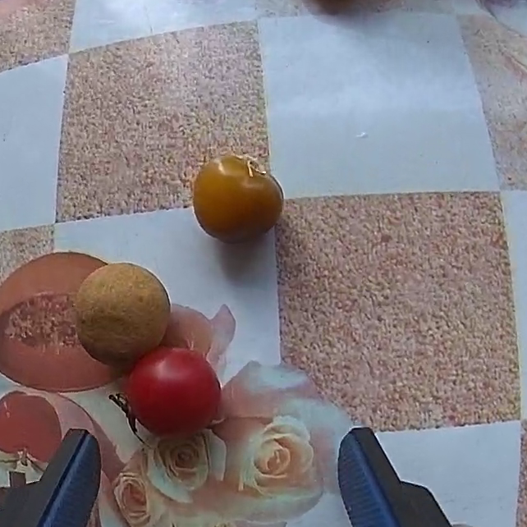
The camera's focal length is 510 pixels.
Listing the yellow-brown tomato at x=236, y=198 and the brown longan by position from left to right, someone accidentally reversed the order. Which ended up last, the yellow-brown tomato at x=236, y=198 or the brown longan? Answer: the brown longan
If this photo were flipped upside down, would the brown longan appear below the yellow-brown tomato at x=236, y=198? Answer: no
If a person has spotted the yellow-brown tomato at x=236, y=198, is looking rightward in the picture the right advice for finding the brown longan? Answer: no
